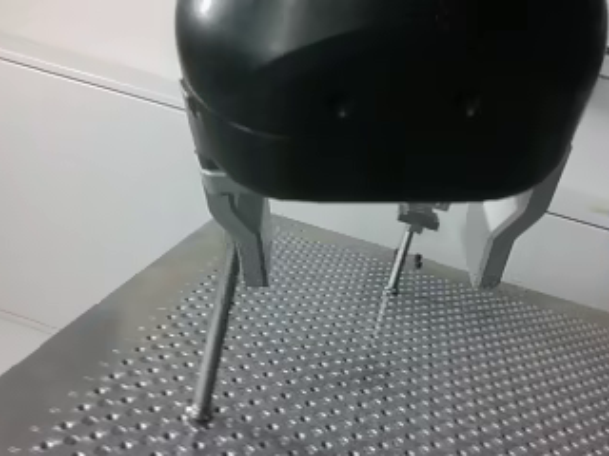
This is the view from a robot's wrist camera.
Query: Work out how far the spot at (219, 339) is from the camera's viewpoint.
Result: 38 centimetres.
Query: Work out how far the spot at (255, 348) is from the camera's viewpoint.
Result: 50 centimetres.
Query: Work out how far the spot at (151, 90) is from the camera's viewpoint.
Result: 133 centimetres.
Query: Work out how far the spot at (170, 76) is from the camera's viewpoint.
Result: 153 centimetres.
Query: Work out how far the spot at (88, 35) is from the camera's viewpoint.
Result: 155 centimetres.
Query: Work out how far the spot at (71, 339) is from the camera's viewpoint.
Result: 45 centimetres.
